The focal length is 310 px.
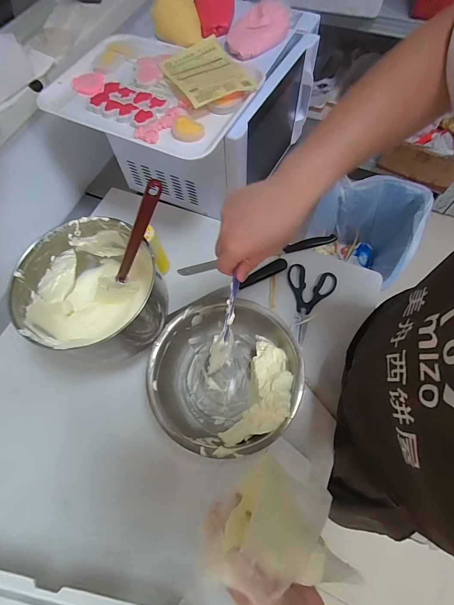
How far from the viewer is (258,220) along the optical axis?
34.3 cm

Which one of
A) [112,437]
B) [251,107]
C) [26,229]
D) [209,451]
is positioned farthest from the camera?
[26,229]

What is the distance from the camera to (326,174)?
1.067 ft

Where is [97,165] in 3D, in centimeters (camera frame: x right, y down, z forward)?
(-31.8, -34.1, 75.8)

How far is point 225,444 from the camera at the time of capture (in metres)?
0.501

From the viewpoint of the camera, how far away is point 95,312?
621mm

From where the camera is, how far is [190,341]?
2.026 feet

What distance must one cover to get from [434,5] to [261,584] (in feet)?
5.182

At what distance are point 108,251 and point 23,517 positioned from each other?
18.85 inches

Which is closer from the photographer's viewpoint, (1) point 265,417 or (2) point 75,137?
(1) point 265,417

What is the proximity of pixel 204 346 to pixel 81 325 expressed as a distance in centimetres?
24.2

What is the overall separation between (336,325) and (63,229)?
1.755 feet

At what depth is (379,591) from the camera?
52.8 cm

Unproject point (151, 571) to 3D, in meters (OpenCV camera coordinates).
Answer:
(-0.119, 0.428, 0.500)

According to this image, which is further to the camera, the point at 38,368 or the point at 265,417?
the point at 38,368

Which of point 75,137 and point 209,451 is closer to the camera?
point 209,451

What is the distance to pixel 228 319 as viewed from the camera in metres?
0.462

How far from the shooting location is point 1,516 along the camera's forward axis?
0.520m

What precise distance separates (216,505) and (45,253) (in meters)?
0.462

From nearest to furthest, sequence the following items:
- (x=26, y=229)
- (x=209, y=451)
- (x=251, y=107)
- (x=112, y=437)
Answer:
1. (x=209, y=451)
2. (x=251, y=107)
3. (x=112, y=437)
4. (x=26, y=229)

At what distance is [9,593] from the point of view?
369 mm

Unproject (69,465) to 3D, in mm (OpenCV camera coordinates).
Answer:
(-297, 308, 590)

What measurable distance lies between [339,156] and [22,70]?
61.9 cm
